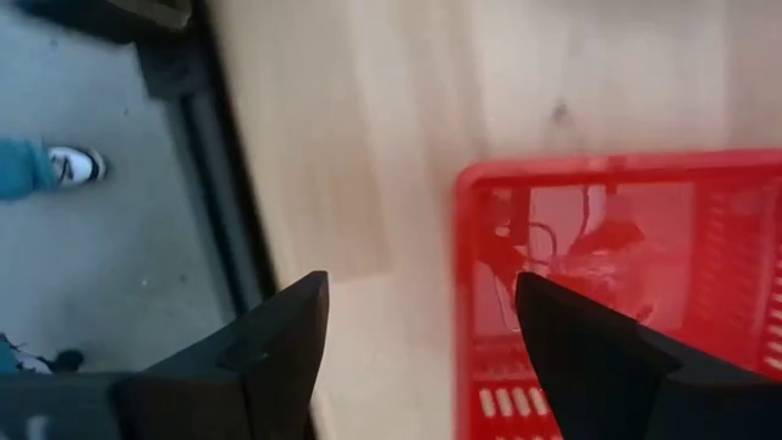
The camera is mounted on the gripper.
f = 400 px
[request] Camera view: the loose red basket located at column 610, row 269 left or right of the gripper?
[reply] Right.
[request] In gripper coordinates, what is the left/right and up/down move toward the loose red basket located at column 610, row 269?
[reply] 8.1 centimeters to the right / 2.1 centimeters down.
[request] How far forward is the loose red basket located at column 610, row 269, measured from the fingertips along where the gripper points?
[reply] About 5.0 centimeters.
